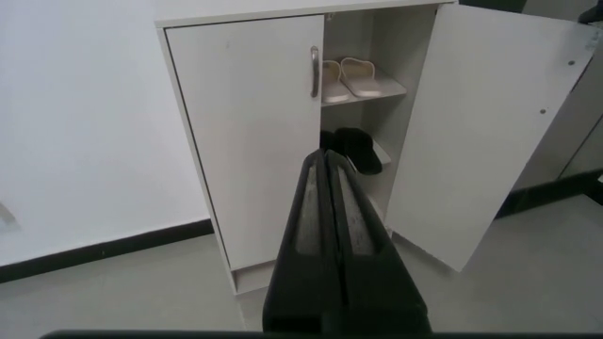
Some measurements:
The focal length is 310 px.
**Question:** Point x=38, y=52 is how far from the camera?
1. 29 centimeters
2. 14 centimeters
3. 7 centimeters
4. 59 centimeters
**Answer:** 4

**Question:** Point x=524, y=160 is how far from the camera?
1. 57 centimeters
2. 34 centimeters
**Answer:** 1

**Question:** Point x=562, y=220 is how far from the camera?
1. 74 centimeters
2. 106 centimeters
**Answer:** 2

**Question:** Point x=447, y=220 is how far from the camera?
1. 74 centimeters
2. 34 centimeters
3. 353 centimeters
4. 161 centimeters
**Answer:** 1

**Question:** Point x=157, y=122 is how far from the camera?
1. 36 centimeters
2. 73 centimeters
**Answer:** 2

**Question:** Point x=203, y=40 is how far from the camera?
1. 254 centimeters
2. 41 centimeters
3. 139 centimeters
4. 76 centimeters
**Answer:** 2

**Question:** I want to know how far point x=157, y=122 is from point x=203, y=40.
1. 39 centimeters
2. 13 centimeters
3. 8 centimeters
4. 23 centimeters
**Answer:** 1

